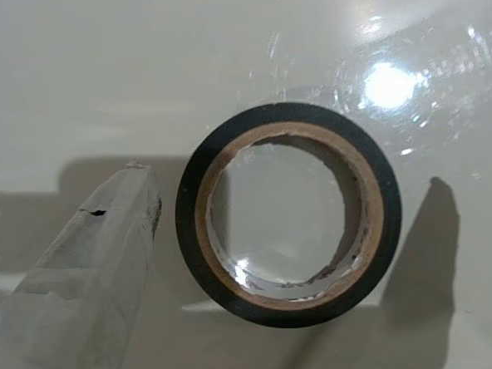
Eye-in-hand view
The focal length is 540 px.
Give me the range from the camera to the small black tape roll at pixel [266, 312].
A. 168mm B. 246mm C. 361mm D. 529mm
A.

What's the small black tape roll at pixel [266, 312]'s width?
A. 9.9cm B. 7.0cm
B.

